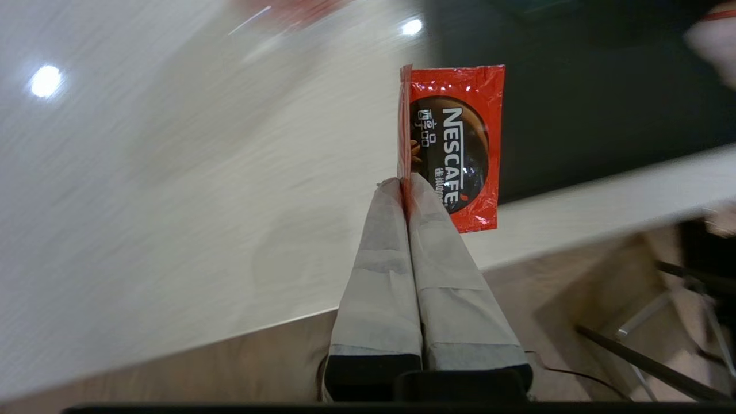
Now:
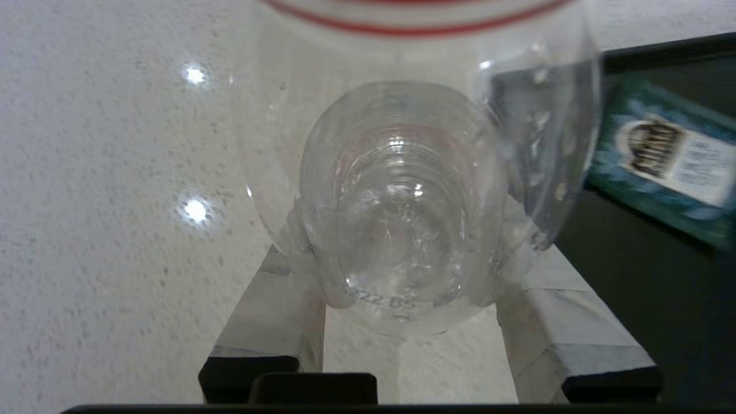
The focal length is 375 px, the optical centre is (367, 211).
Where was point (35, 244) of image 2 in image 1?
out of view
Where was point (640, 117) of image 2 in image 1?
out of view
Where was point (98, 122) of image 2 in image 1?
out of view
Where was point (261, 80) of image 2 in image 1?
out of view
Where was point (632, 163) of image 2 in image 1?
out of view
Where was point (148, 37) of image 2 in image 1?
out of view
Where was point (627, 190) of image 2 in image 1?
out of view
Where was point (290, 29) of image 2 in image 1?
out of view
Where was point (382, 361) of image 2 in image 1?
[305, 126]
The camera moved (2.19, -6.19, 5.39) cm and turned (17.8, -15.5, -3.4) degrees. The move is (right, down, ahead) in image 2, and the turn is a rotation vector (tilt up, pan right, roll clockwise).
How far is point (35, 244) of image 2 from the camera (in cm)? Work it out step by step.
Match in image 1: out of view, so can't triangulate
Depth by eye ~ 24.4 cm
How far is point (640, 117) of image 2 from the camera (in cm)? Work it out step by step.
Match in image 1: out of view, so can't triangulate
Depth by eye ~ 22.8 cm
